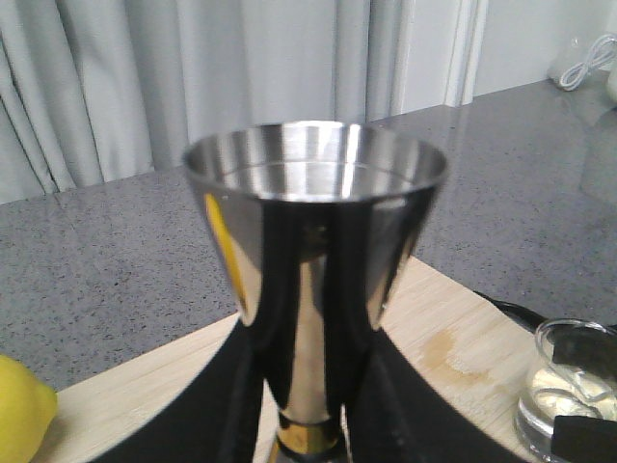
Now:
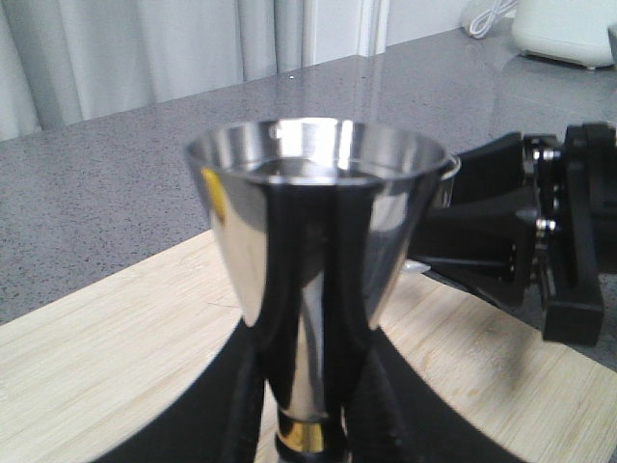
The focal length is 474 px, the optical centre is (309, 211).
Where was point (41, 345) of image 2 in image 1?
[175, 380]
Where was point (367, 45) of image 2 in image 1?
[455, 96]
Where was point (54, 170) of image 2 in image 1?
[168, 208]
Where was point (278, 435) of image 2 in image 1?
moved
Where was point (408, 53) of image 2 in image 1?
[496, 104]
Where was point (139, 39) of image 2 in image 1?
[245, 89]
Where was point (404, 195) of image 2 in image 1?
moved
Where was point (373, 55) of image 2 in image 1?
[460, 105]
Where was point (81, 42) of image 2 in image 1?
[197, 92]
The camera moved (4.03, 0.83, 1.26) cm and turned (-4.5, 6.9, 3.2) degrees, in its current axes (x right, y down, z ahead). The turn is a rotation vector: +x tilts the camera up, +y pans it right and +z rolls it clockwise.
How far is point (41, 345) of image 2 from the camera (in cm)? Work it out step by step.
In image 1: (175, 380)
Lens distortion: small
With the camera's turn undone = (175, 380) rotated by (4.5, -6.9, -3.2) degrees = (124, 354)
Disparity in x = 124 − 41 = 83 px
Pixels from centre = 124 − 309 = -185 px
Depth = (focal length × move right − pixels from centre × move ahead) / disparity = (474 × 4.03 − (-185) × 1.26) / 83 = (1910.22 − (-233.1)) / 83 = 2143.32 / 83 = 25.8 cm
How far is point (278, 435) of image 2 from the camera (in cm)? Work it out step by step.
In image 1: it moved, so can't triangulate
Depth by eye ≈ 10.7 cm
